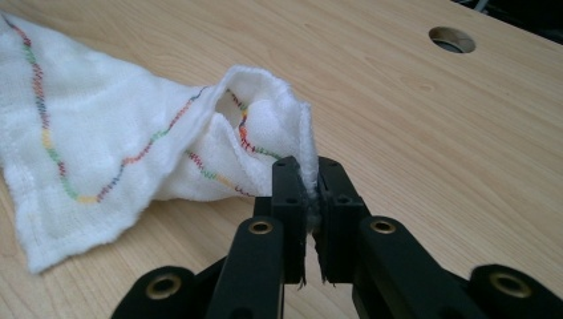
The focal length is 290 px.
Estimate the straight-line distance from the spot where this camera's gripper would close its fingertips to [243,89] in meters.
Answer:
0.051

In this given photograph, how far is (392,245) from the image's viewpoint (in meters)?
0.064

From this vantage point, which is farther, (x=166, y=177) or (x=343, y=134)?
(x=343, y=134)

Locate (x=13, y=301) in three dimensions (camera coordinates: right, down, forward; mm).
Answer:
(-131, 70, 142)

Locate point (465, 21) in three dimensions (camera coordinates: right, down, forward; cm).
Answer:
(21.5, -16.0, 33.3)

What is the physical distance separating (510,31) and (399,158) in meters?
0.258

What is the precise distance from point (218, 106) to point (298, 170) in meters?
0.061

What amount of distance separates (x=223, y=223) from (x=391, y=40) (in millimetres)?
254

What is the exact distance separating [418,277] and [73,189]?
17.9 centimetres

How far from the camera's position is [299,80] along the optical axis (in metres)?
0.252

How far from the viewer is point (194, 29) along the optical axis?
11.20 inches

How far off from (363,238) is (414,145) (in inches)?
6.86

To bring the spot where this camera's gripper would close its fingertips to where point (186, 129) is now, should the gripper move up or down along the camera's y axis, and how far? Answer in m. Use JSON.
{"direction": "up", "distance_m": 0.021}

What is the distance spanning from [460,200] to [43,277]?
25.1 cm

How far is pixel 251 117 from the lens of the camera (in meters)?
0.129

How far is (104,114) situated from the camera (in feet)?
0.581

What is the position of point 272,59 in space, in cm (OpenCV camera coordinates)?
(-0.8, -9.3, 26.7)

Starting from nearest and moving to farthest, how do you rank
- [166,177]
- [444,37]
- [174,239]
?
[166,177] → [174,239] → [444,37]

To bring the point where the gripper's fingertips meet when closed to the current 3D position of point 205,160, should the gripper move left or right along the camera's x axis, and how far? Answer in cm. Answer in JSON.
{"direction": "left", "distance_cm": 4.4}

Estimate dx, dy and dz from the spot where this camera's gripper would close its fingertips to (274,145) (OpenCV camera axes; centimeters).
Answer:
(-1.2, -1.2, 1.1)

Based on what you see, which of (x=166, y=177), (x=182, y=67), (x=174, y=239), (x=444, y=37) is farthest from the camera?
(x=444, y=37)

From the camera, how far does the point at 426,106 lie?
244mm

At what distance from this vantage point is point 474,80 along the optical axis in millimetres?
271

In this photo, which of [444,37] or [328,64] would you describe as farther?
[444,37]

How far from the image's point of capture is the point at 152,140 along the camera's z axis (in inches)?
6.43

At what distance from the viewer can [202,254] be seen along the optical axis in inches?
6.35
